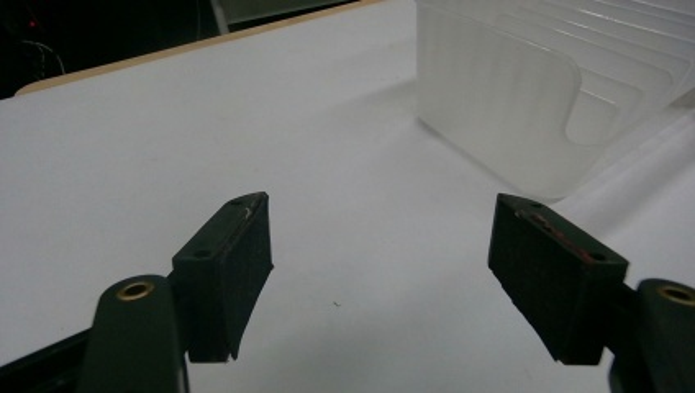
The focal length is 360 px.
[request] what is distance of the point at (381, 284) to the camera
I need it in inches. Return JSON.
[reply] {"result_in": 7.5}
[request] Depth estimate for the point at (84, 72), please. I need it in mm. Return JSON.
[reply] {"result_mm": 380}
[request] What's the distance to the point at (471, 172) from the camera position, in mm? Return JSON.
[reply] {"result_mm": 246}
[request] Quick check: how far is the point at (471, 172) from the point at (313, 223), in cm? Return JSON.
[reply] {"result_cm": 11.4}
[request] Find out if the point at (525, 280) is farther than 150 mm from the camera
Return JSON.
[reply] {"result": false}
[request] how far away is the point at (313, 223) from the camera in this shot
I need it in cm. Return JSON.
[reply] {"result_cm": 22.1}
